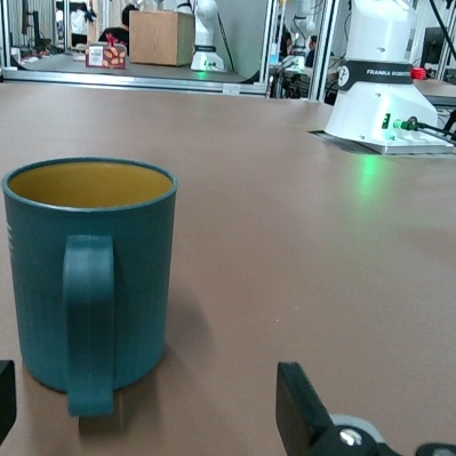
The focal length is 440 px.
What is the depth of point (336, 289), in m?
0.312
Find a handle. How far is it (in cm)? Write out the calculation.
Location: (89, 254)
Opposite edges: (88, 235), (88, 415)
Size in the image = 415 - 235 = 180 px
Real size ≈ 7.2 cm
Depth = focal length · real size / size in the image = 440 · 7.2 / 180 = 17.6 cm
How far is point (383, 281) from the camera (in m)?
0.328
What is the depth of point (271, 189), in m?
0.535
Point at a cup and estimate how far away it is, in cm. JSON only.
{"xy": [89, 220], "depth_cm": 17.5}
